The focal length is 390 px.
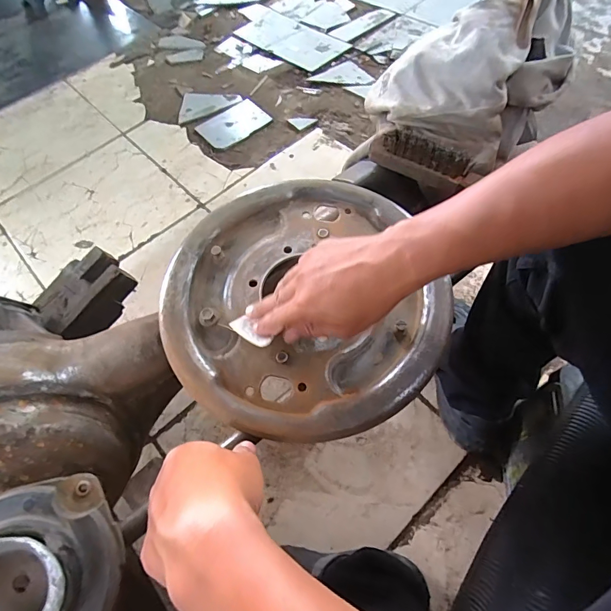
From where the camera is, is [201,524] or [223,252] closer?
[201,524]

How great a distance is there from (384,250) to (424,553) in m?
0.525

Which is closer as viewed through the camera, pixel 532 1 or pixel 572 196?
pixel 572 196

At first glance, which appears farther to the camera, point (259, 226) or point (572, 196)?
point (259, 226)

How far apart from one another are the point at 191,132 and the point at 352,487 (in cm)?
96.4

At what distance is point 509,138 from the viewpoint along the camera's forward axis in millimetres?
489

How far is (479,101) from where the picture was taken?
0.436 meters

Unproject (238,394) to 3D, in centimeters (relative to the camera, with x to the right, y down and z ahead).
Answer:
(-6.4, 8.5, 37.5)

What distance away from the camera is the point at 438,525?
61.6 cm

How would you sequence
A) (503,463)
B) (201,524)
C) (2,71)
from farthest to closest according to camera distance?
(2,71), (503,463), (201,524)

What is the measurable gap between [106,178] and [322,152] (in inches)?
21.91

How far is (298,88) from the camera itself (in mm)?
1140

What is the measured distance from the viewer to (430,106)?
461 mm

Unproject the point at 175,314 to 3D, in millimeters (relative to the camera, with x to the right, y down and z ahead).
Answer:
(-133, 9, 403)

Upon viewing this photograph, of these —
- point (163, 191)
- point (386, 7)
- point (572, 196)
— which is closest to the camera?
point (572, 196)

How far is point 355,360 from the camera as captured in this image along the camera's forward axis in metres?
0.390

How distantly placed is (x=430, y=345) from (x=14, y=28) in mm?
1669

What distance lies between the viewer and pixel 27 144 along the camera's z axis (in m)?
1.034

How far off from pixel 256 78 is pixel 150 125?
1.170ft

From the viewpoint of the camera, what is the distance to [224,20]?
1.298 m

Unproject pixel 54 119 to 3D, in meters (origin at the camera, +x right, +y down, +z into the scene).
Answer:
(-0.693, -0.514, 1.085)

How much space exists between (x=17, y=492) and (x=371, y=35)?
1.409m

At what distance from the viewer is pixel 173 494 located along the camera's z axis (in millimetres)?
227
